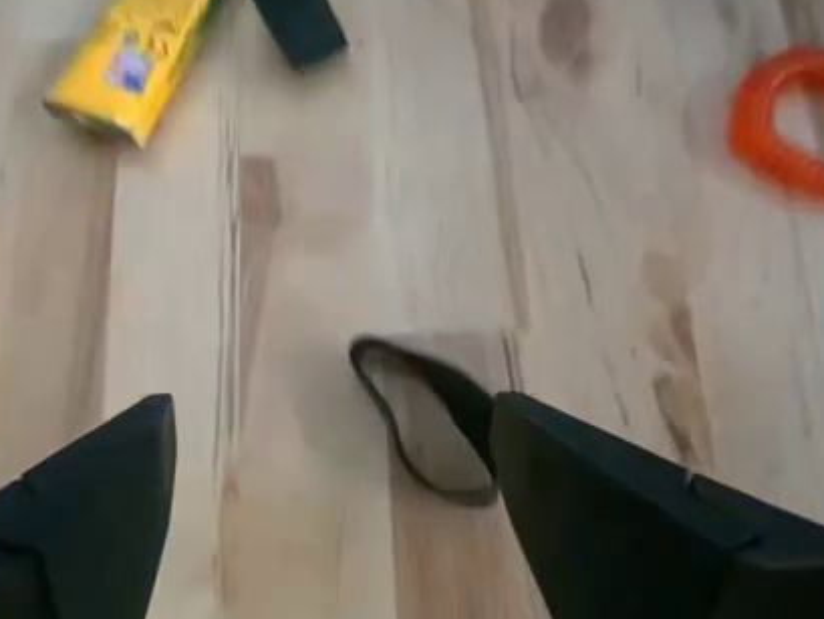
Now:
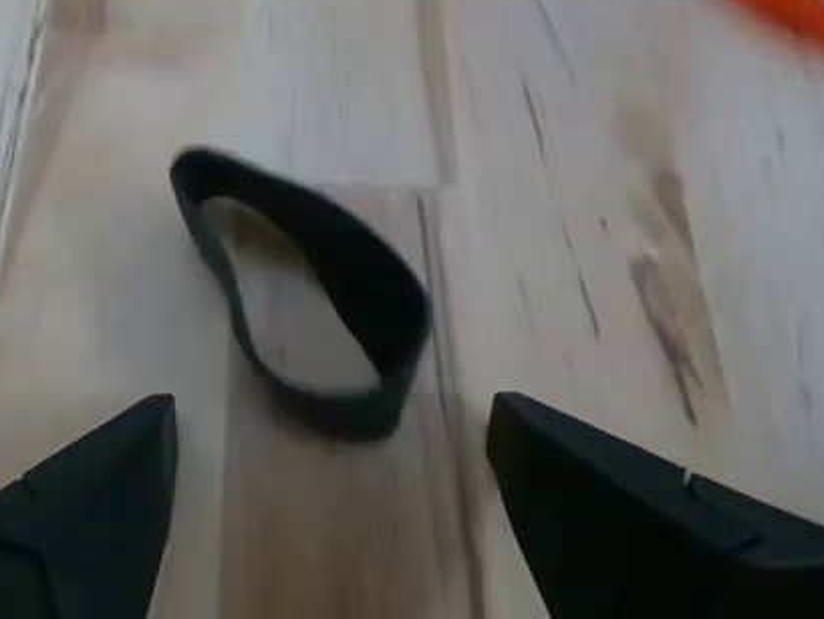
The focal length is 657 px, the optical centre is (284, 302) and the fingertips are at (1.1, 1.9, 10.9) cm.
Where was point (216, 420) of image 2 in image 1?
[385, 504]
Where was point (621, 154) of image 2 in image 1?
[647, 297]
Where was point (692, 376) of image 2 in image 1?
[692, 457]
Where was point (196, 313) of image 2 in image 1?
[367, 433]
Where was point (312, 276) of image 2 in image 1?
[437, 402]
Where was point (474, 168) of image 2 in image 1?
[541, 315]
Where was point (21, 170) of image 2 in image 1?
[240, 335]
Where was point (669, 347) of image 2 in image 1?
[678, 438]
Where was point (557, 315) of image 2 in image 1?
[600, 418]
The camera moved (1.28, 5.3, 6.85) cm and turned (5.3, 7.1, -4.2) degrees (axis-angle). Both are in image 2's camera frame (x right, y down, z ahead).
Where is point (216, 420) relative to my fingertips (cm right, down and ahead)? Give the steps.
Match in image 1: (385, 504)
Lens distortion: small
Corrected for the turn = (385, 504) rotated by (-5.3, -7.1, 4.2) degrees = (287, 574)
Shift in y = 574 - 420 = 154 px
Pixels from centre = 574 - 302 = 272 px
Depth = (focal length * move down - pixels from centre * move ahead) / shift = (657 * 5.3 - 272 * 6.85) / 154 = (3482.1 - 1863.2) / 154 = 1618.9 / 154 = 10.5 cm
Right of the camera = (x - centre x) * depth / focal length = (216 - 284) * 10.5 / 657 = -1.1 cm
Down from the camera = (y - centre y) * depth / focal length = (420 - 302) * 10.5 / 657 = 1.9 cm
Offset = (right, down, depth) - fingertips = (-1.1, 1.9, 10.5) - (1.1, 1.9, 10.9) = (-2.2, 0.0, -0.4) cm
Between the fingers? maybe
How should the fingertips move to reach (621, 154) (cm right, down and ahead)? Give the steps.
Match in image 1: (647, 297)
Lens distortion: small
Corrected for the turn = (647, 297) rotated by (-5.3, -7.1, 4.2) degrees = (546, 379)
Shift in y = 379 - 154 = 225 px
Pixels from centre = 379 - 302 = 77 px
Depth = (focal length * move down - pixels from centre * move ahead) / shift = (657 * 5.3 - 77 * 6.85) / 225 = (3482.1 - 527.45) / 225 = 2954.65 / 225 = 13.1 cm
Right of the camera = (x - centre x) * depth / focal length = (621 - 284) * 13.1 / 657 = 6.7 cm
Down from the camera = (y - centre y) * depth / focal length = (154 - 302) * 13.1 / 657 = -3.0 cm
Offset = (right, down, depth) - fingertips = (6.7, -3.0, 13.1) - (1.1, 1.9, 10.9) = (5.6, -4.9, 2.2) cm
Between the fingers? no
